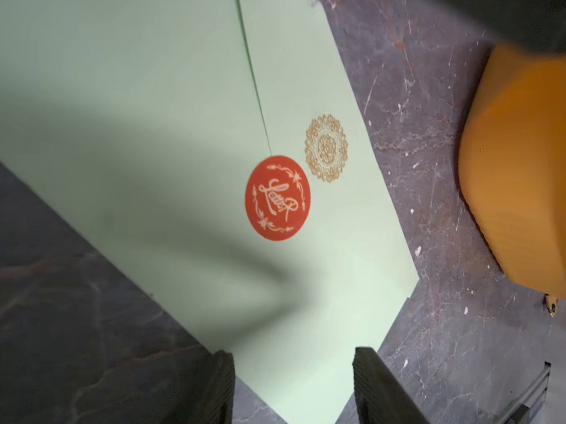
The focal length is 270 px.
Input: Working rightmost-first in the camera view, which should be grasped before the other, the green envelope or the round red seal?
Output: the round red seal
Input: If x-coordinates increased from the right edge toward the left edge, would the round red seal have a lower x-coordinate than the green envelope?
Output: yes
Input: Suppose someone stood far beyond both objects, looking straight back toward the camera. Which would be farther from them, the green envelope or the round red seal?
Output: the green envelope
